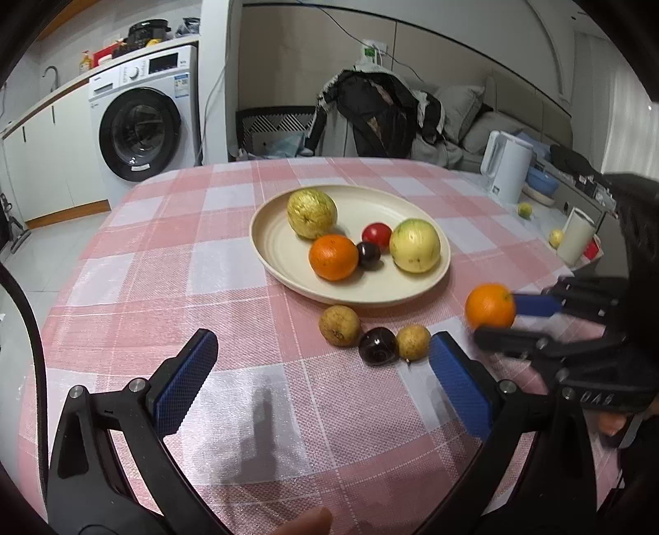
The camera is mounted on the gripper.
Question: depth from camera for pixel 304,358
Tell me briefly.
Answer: That's 15.9 cm.

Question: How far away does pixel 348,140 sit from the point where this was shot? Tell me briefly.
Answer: Pixel 348,140 sits about 93.7 cm away.

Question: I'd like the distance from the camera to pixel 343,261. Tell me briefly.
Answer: It's about 19.7 cm away.

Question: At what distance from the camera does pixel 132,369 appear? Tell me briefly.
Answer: I'd estimate 12.9 cm.

